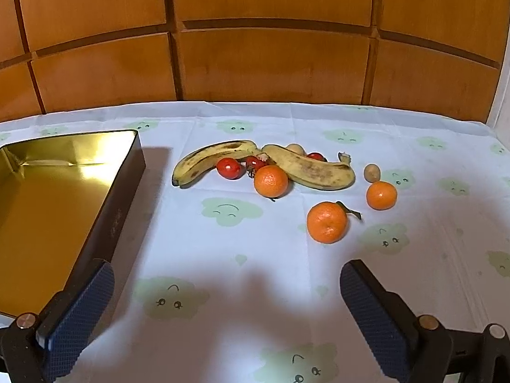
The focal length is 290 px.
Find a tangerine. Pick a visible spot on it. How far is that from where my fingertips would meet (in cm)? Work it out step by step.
Where the fingertips would meet: pixel (228, 256), depth ≈ 12.9 cm
Tangerine: pixel (325, 219), depth ≈ 26.1 cm
Ahead = object depth - fingertip depth = 26.1 - 12.9 = 13.2 cm
Right of the fingertips ≈ 9.5 cm
Down from the fingertips ≈ 0.3 cm
Total distance = sqrt(ahead^2 + right^2 + down^2) = sqrt(13.2^2 + 9.5^2 + 0.3^2) = 16.3 cm
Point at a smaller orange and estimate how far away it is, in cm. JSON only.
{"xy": [382, 194], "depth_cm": 29.6}
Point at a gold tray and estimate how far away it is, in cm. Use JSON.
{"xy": [15, 231], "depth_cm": 29.3}
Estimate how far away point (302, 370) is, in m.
0.175
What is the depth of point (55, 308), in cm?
7.0
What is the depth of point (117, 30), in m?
0.487
